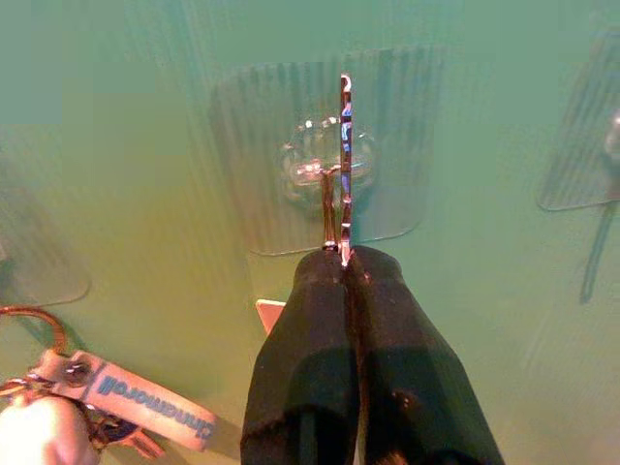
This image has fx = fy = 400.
Please estimate how far the brown lettered strap near (127, 401) lies from the spot at pixel (1, 168).
Answer:
9.0 centimetres
For this image, determine the depth of the spot at pixel (273, 181).
Answer:
10.8 centimetres
depth from camera for the spot at pixel (512, 349)
Answer:
17.0 centimetres
